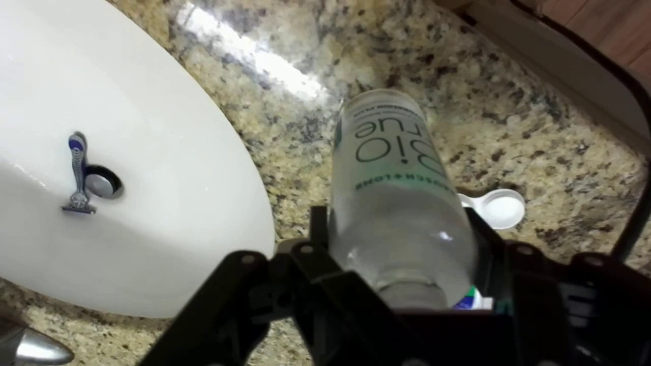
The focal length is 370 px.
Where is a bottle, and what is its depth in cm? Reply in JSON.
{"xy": [398, 225], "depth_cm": 12.8}
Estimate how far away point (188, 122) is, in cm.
37.4
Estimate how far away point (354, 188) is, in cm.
14.9
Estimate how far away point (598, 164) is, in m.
0.237
